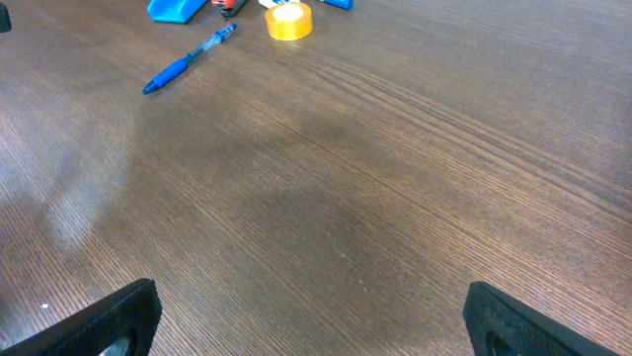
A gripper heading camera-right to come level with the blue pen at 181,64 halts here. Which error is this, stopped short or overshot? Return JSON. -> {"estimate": "overshot"}
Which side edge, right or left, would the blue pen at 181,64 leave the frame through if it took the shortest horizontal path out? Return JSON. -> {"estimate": "left"}
